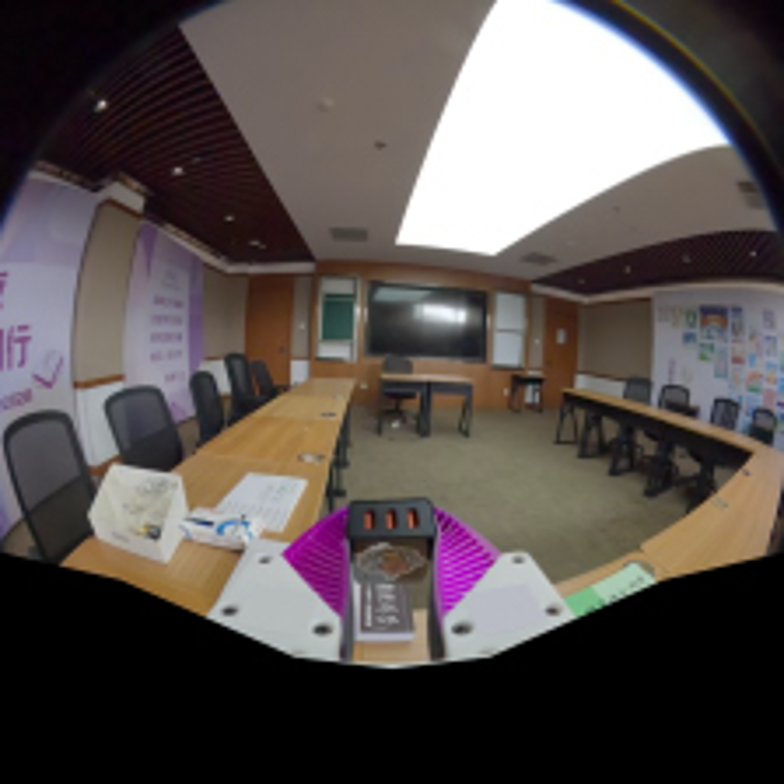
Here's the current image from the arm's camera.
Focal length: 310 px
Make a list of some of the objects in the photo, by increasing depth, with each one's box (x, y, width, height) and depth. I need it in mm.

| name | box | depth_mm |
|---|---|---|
| white and blue packet | [178, 508, 84, 42] | 479 |
| white paper sheet | [217, 472, 91, 60] | 682 |
| black mesh chair | [105, 385, 77, 87] | 1065 |
| black mesh chair | [189, 371, 35, 77] | 1658 |
| black mesh chair | [224, 354, 46, 70] | 2203 |
| black mesh chair | [609, 378, 45, 98] | 2865 |
| purple wall poster | [122, 224, 81, 196] | 3019 |
| black mesh chair | [248, 360, 42, 39] | 3048 |
| black mesh chair | [382, 354, 34, 70] | 4898 |
| wooden door | [245, 276, 49, 109] | 5359 |
| black television screen | [364, 280, 122, 80] | 5572 |
| wooden door | [542, 298, 39, 108] | 6044 |

